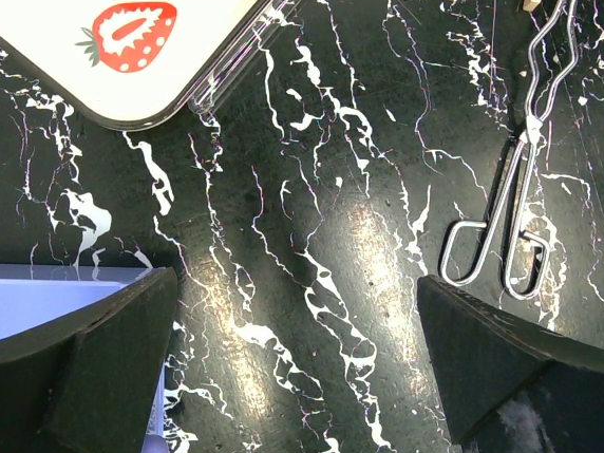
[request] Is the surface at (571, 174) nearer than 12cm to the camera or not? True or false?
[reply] false
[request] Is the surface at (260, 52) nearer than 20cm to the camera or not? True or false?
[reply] false
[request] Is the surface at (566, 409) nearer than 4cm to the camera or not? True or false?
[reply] false
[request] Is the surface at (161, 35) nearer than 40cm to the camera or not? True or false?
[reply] true
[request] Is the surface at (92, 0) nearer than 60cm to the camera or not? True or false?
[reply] true
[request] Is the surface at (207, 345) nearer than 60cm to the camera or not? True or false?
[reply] true
